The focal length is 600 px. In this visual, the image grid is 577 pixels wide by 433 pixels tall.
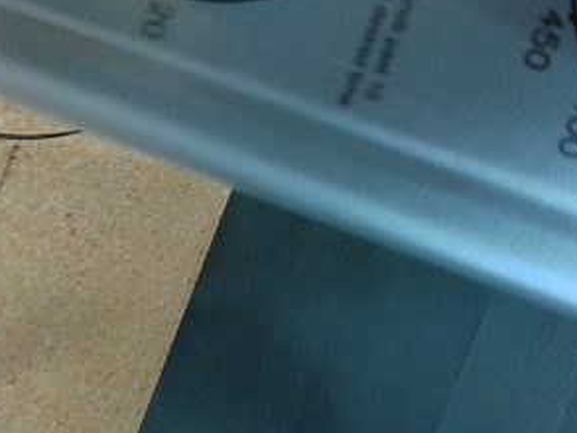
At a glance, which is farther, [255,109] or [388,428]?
[388,428]

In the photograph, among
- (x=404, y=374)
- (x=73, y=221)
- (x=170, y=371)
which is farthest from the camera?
(x=170, y=371)

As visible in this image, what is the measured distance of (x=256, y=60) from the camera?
2.64 inches

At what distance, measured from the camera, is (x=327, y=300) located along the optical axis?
419 millimetres

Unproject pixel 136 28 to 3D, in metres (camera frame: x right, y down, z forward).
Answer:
(-0.017, -0.021, 0.069)

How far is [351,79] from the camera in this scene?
2.57 inches

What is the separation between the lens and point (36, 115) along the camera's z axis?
226 millimetres

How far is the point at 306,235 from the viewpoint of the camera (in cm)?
42.4

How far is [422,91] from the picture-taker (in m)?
0.064

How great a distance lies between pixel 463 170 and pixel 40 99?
0.050 metres

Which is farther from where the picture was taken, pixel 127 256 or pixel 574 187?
pixel 127 256

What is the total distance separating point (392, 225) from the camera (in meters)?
0.065

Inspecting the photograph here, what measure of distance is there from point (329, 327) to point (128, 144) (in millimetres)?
359

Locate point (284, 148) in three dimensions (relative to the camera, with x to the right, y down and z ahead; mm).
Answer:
(0, -8, 66)

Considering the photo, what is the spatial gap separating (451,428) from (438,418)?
1.0 cm

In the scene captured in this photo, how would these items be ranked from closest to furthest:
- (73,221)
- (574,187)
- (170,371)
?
(574,187)
(73,221)
(170,371)

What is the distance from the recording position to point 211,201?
41.3 cm

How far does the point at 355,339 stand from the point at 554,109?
36.5 cm

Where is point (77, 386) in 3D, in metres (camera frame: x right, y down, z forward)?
(-0.116, 0.094, 0.338)

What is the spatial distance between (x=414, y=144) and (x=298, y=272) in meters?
0.364

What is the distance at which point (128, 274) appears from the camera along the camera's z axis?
34.3 centimetres

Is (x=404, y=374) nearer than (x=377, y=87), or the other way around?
(x=377, y=87)

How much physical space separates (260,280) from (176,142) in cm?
36.8
